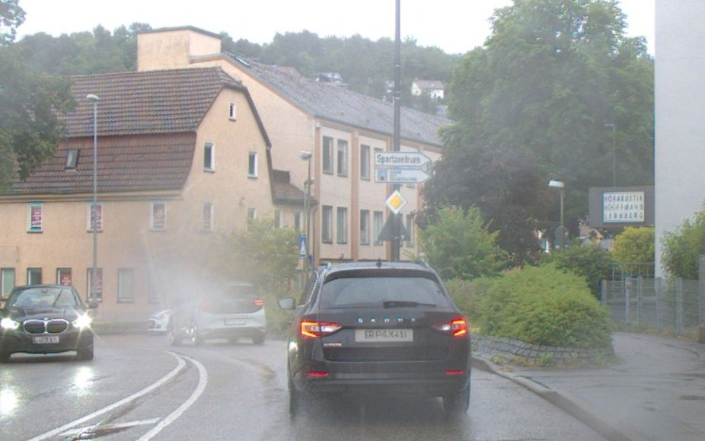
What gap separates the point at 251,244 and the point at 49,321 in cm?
3503

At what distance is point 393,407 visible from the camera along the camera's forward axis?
35.5ft

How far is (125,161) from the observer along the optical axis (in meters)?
58.8

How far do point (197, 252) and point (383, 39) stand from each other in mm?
30611

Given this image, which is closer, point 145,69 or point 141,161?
point 141,161

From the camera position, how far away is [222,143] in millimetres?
59646

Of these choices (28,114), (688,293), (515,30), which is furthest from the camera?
(515,30)

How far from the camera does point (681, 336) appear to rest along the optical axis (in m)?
23.3

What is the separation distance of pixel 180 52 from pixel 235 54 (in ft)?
11.3

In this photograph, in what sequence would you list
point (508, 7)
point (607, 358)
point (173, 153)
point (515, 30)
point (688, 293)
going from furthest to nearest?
1. point (508, 7)
2. point (515, 30)
3. point (173, 153)
4. point (688, 293)
5. point (607, 358)

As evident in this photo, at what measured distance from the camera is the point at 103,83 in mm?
63608

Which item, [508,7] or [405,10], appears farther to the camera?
[508,7]

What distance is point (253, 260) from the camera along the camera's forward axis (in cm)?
5762

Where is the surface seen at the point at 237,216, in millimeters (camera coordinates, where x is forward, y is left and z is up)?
(60769, 5687, 186)

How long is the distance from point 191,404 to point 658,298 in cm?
1527

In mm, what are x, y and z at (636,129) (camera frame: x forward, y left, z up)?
(61780, -14334, 4345)

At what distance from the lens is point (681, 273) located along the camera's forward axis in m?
26.7

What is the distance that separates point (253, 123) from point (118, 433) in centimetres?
5191

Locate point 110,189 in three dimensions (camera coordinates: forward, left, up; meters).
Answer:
(58.19, 11.38, 1.38)

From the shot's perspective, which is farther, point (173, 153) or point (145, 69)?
point (145, 69)

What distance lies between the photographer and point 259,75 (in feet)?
230

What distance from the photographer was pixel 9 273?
62.6m

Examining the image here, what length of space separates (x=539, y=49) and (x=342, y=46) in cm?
3331
